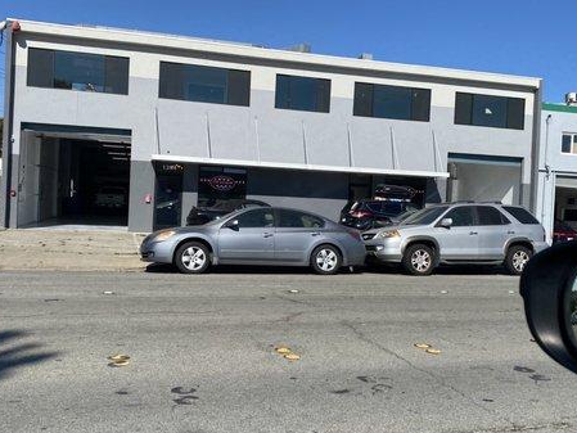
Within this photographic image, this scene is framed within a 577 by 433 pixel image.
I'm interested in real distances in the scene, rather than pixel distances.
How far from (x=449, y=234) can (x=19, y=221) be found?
51.6 feet

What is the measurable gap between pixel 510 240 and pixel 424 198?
11496 mm

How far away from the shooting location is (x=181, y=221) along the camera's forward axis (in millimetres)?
25073

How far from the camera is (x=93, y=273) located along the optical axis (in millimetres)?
14019

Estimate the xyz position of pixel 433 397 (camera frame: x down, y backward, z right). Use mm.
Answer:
(1477, -5558, 1184)

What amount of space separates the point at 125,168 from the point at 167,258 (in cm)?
2409

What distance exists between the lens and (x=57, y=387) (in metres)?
5.50

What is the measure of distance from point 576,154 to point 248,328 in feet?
85.7

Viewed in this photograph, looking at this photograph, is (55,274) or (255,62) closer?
(55,274)

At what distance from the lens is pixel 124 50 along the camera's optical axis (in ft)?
80.1

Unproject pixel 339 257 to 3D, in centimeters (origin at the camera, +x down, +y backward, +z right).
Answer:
(91, -1504, 113)

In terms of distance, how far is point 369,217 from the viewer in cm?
2250

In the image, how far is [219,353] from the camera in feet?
22.3

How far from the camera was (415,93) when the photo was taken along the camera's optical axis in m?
27.2

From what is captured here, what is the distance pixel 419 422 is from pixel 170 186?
20.9 metres

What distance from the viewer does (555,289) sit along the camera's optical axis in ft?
8.18

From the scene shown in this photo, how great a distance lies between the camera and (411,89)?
89.1ft

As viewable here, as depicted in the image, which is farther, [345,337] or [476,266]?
[476,266]

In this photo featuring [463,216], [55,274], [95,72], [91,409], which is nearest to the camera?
[91,409]

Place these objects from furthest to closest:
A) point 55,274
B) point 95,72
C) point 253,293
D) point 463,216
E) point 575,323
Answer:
point 95,72 → point 463,216 → point 55,274 → point 253,293 → point 575,323

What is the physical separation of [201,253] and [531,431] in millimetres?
9957

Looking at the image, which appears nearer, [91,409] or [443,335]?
[91,409]

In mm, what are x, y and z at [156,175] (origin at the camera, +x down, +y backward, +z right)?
(-1477, -24632, -4754)
